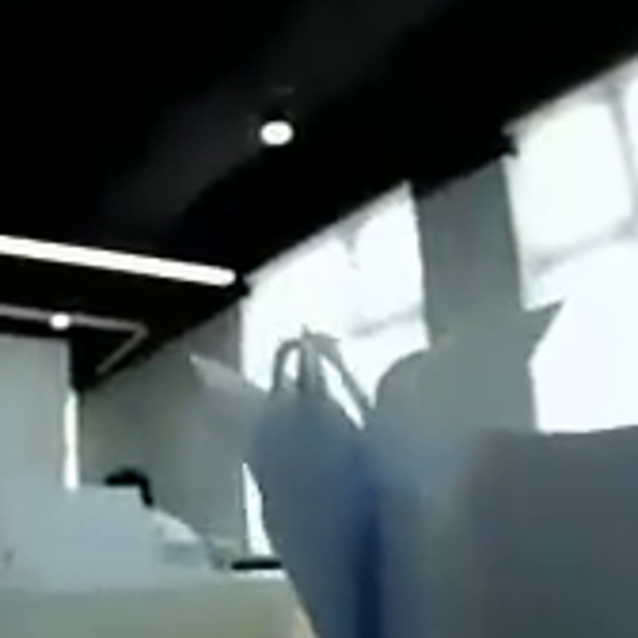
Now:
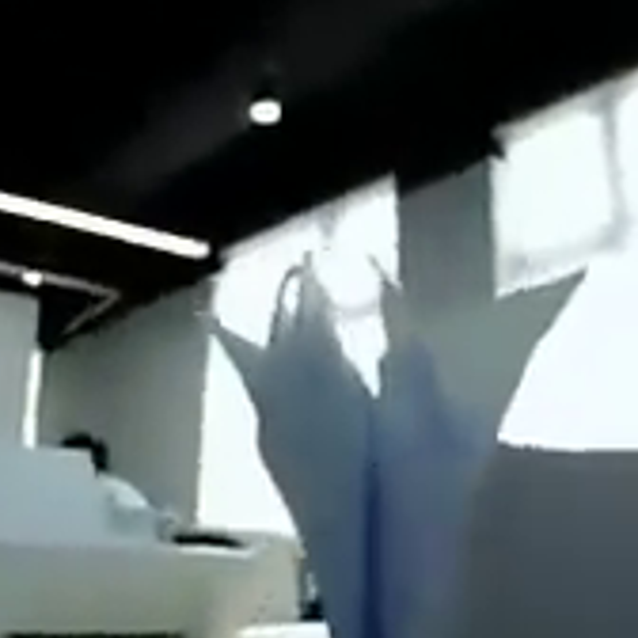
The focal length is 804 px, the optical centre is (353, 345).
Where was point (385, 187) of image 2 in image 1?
[402, 195]
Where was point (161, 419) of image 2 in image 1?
[203, 448]
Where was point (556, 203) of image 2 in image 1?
[571, 197]
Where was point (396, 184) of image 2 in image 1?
[412, 190]
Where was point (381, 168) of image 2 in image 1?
[396, 178]
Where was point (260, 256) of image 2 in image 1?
[284, 277]
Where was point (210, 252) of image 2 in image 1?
[236, 278]
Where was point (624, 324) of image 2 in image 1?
out of view
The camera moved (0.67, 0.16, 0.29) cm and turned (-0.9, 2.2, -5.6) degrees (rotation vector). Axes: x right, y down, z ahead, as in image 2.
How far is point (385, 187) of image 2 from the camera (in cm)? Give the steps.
Match in image 1: (402, 195)
Lens distortion: small
With the camera's turn undone = (402, 195) rotated by (0.9, -2.2, 5.6) degrees = (386, 186)
Parallax in x = 386 - 385 = 1 px, too small to triangulate
Depth by eye ≈ 417.2 cm
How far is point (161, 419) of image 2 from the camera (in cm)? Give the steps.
Match in image 1: (203, 448)
Lens distortion: small
With the camera's turn undone = (203, 448) rotated by (0.9, -2.2, 5.6) degrees = (162, 419)
Parallax in x = 162 - 161 = 1 px, too small to triangulate
Depth by eye ≈ 546.9 cm
